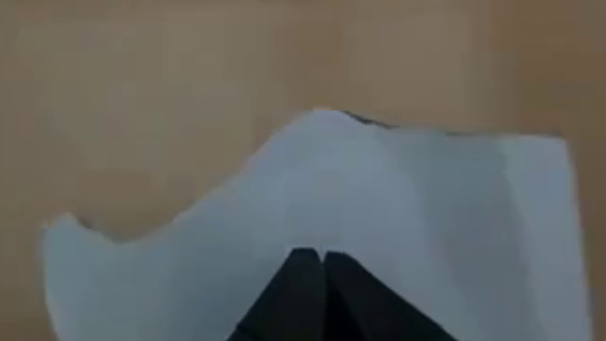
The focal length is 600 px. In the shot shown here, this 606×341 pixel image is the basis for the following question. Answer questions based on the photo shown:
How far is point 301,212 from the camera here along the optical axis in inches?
4.63

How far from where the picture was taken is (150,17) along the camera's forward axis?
0.117 meters

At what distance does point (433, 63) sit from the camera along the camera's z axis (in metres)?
0.121

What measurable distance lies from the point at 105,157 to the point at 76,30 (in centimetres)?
2.6

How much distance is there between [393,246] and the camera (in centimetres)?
11.8

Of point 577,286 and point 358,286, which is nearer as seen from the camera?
point 358,286

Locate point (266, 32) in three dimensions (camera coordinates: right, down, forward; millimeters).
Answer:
(-7, -27, 119)

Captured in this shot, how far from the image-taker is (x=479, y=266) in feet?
0.391

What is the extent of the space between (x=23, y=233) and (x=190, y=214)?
0.032 metres

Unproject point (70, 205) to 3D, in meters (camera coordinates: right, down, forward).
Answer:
(-0.044, 0.007, 0.110)

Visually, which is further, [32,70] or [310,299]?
[32,70]

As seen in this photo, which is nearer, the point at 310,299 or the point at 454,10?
the point at 310,299

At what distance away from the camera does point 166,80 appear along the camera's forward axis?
11.5 centimetres

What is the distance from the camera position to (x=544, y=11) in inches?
4.92

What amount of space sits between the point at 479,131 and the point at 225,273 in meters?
0.056

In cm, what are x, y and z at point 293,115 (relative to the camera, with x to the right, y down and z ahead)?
(-0.2, -1.1, 11.7)

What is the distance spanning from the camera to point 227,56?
4.61 inches

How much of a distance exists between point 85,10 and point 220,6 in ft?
0.087

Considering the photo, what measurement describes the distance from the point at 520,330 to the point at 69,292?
0.086m

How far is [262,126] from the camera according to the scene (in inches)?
4.56

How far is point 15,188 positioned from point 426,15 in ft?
0.285
